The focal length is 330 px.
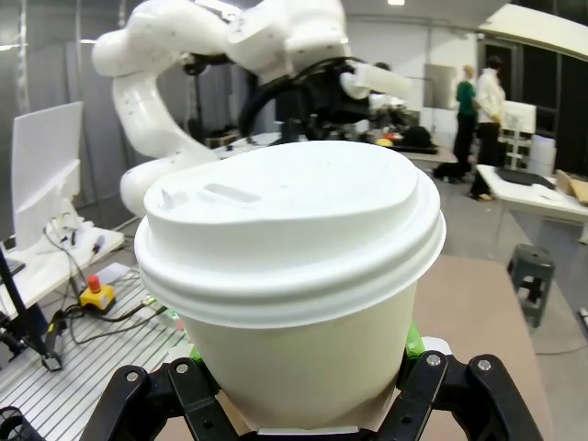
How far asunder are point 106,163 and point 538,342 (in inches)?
162.30

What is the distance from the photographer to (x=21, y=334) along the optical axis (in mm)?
592

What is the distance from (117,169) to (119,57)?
10.705ft

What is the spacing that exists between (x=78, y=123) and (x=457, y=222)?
10.991ft

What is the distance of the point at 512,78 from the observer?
15.790 feet

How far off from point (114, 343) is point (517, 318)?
35.33 inches

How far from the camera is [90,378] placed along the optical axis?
583mm

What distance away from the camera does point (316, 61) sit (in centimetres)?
35.6

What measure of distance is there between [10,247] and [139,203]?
2.525 ft

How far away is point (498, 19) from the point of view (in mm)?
4334

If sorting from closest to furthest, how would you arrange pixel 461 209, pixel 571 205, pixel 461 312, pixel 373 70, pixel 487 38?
1. pixel 373 70
2. pixel 461 312
3. pixel 571 205
4. pixel 461 209
5. pixel 487 38

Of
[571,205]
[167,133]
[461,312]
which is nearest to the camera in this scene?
[461,312]

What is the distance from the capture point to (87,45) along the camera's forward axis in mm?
2640

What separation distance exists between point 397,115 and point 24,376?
7.259 feet

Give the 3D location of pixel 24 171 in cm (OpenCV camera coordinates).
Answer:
(-69.4, -14.7, 65.2)

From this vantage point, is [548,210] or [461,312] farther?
[548,210]

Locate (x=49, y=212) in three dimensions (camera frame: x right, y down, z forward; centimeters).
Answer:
(-74.5, -4.8, 82.6)

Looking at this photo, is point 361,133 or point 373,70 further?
point 361,133

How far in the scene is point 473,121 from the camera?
12.830 feet

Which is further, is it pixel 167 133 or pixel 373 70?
pixel 167 133

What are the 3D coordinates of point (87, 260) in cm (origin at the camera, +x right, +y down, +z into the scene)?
(-59.9, 9.3, 84.2)

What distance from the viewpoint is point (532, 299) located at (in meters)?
1.69

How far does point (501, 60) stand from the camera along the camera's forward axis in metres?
3.15
